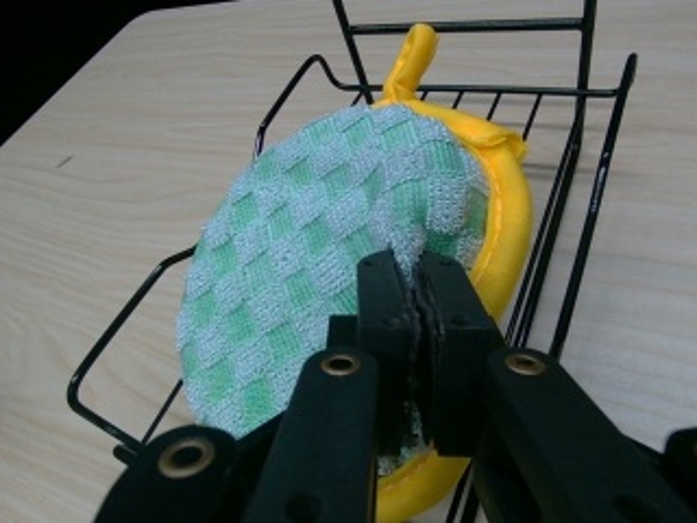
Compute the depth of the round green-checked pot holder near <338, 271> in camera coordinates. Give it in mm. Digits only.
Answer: 107
